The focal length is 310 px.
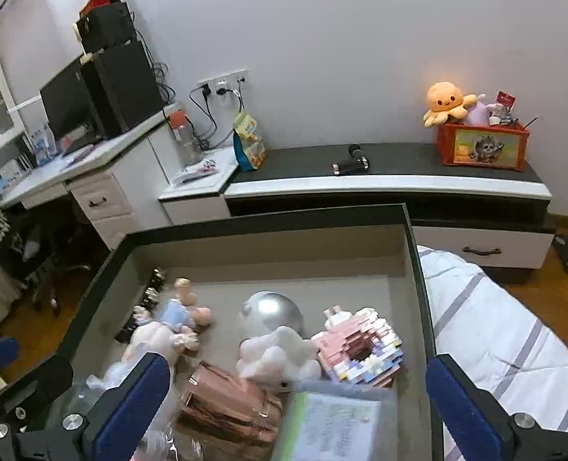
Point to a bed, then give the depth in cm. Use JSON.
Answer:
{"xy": [500, 327], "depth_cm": 17.8}

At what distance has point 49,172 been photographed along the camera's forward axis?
1191mm

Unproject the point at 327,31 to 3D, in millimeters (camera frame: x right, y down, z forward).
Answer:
(154, -768, 980)

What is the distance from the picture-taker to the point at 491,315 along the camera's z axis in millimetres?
189

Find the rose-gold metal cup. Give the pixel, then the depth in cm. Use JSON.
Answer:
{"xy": [227, 409], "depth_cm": 14.2}

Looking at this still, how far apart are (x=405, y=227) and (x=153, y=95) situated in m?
1.323

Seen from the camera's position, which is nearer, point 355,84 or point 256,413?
point 256,413

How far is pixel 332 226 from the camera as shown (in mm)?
250

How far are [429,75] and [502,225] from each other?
2.035ft

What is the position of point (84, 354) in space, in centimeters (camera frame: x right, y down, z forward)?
(-18.1, 10.4, 21.6)

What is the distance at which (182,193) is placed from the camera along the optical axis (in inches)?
45.72

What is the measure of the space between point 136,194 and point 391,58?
3.591 feet

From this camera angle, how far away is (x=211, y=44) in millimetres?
1107

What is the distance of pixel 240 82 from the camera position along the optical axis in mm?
1199

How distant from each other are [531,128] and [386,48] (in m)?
0.691

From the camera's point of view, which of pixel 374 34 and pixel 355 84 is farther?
pixel 355 84

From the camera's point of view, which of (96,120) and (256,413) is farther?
(96,120)

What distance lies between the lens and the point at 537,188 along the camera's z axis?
2.545 feet

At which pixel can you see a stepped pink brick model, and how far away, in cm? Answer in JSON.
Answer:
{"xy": [362, 347], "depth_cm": 17.4}

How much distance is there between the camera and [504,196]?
0.798 m

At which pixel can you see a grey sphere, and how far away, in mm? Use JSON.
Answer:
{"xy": [269, 312], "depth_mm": 187}

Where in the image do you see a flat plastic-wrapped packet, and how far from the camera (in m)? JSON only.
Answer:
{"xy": [327, 456], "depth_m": 0.120}
